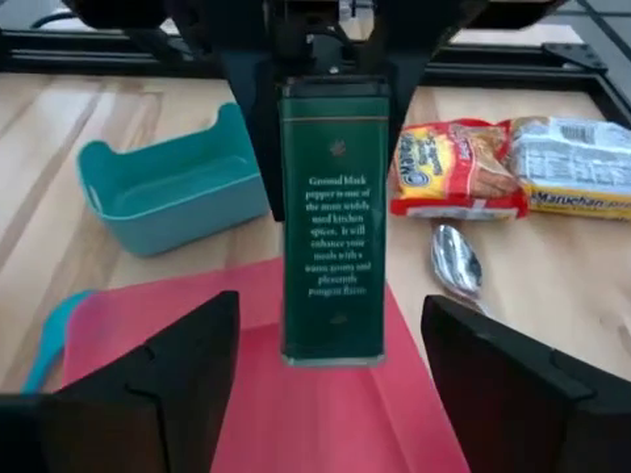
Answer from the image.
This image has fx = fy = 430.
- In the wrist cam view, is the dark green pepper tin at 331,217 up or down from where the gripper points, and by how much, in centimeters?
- Approximately 1.9 cm up.
